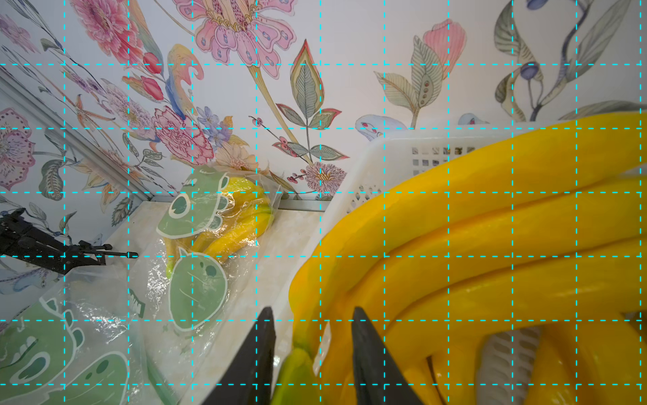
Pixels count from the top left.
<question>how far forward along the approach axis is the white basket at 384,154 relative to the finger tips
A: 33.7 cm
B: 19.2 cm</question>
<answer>B</answer>
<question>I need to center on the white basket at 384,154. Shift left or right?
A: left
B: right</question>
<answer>B</answer>
